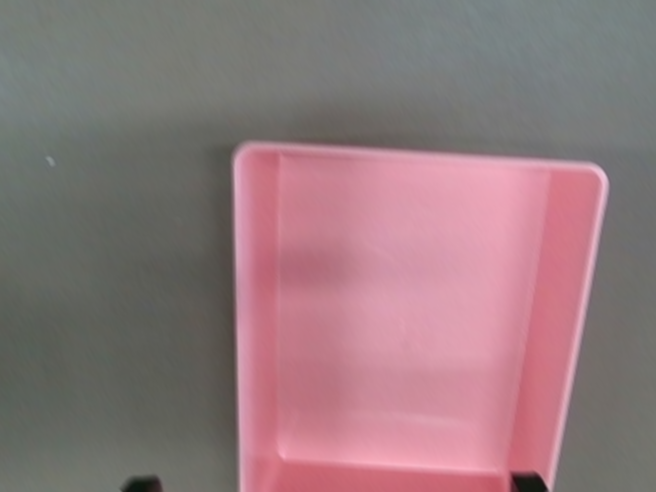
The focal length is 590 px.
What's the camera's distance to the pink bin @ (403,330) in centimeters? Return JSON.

{"result_cm": 50.8}

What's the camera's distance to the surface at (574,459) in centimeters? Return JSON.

{"result_cm": 52.7}

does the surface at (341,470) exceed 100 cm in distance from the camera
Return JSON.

{"result": false}

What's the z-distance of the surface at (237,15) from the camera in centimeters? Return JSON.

{"result_cm": 45.4}

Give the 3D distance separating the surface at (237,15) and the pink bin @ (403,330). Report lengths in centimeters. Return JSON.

{"result_cm": 28.7}

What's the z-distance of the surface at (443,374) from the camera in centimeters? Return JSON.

{"result_cm": 51.5}

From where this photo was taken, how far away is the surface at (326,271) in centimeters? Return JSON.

{"result_cm": 50.2}

